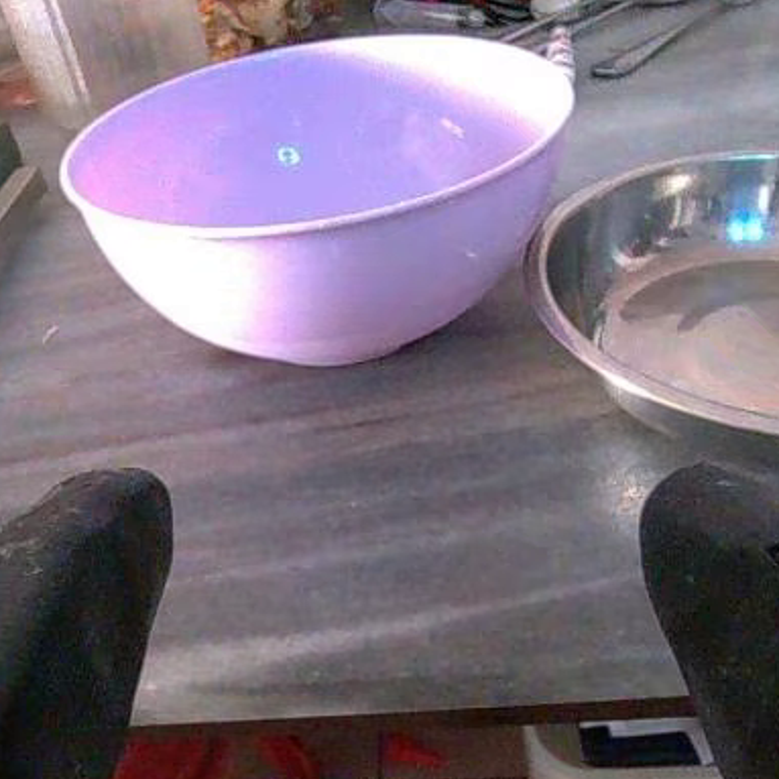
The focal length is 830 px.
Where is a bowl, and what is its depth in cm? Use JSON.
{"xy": [314, 186], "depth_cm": 27.5}
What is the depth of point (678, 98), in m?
0.361
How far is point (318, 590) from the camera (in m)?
0.180
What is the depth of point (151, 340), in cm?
26.5
